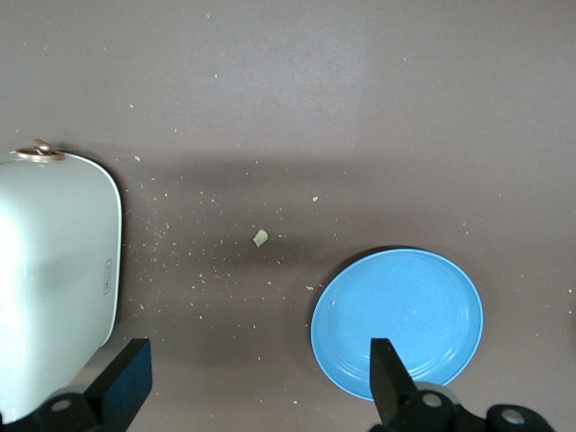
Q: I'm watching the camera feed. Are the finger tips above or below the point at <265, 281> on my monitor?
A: below
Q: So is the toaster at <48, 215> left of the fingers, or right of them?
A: left
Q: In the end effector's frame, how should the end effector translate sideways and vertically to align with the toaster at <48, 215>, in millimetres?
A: left: 169 mm, up: 44 mm
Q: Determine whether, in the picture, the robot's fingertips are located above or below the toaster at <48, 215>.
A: below
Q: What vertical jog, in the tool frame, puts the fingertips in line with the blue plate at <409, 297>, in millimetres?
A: down: 68 mm
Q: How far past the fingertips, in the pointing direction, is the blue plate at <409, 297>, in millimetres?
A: approx. 265 mm
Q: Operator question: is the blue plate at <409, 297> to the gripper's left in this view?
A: no
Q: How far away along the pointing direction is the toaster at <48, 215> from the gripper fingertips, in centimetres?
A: approx. 11.9 cm
